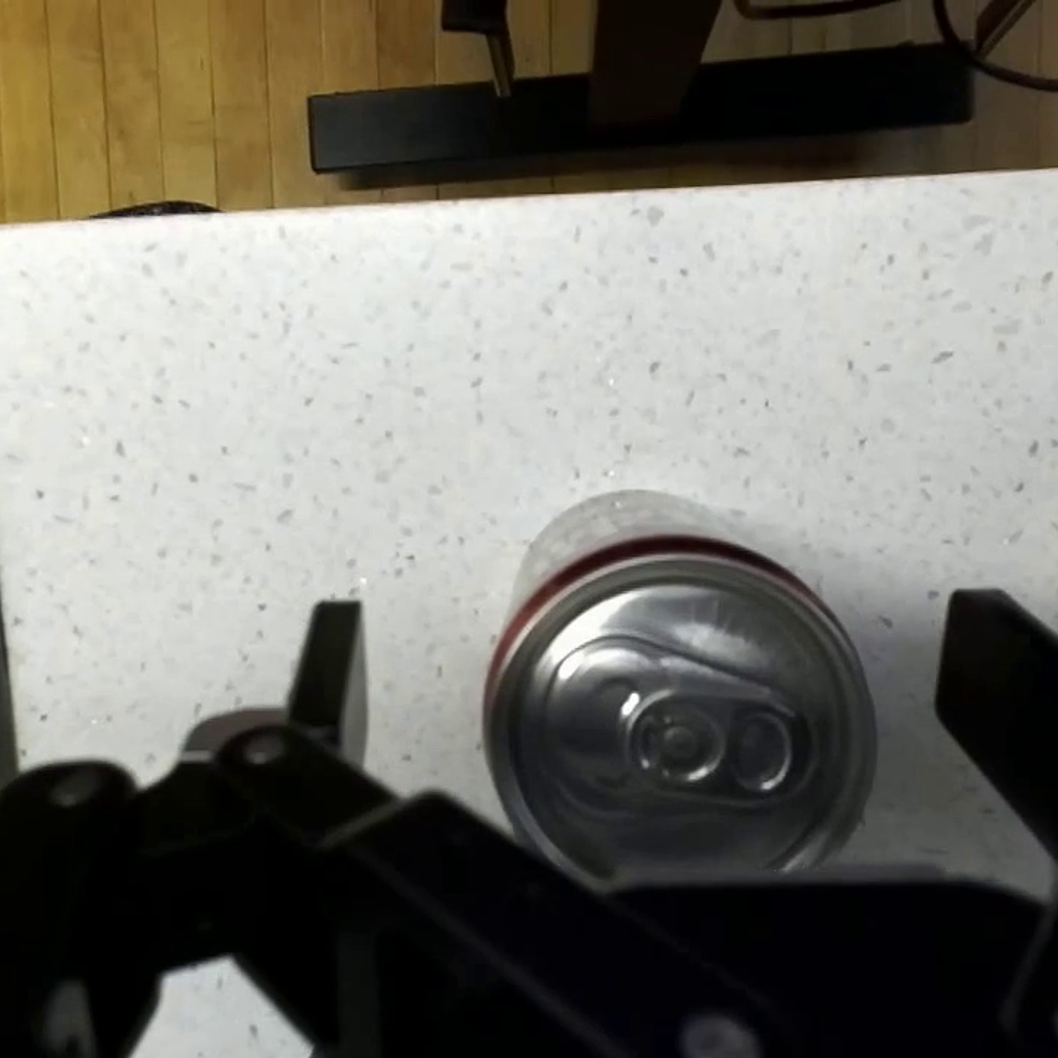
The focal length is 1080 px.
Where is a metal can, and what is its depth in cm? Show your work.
Pixel: (673, 707)
Endpoints: (486, 690), (865, 680)
Apparent size = √((865 - 486)² + (690 - 680)²) = 379 px
Real size ≈ 5.4 cm
Depth = focal length × real size / apparent size = 1080 × 5.4 / 379 = 15.4 cm
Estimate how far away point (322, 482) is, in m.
0.26
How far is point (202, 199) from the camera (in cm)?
114.0
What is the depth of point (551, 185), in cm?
105.3
